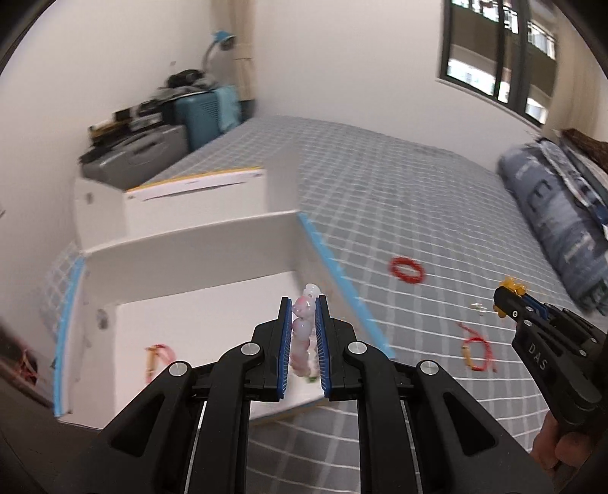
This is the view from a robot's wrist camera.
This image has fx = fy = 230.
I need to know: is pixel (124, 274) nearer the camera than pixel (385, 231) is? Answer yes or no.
Yes
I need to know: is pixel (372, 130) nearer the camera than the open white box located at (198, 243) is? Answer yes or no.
No
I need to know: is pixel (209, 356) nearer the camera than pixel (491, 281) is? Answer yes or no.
Yes
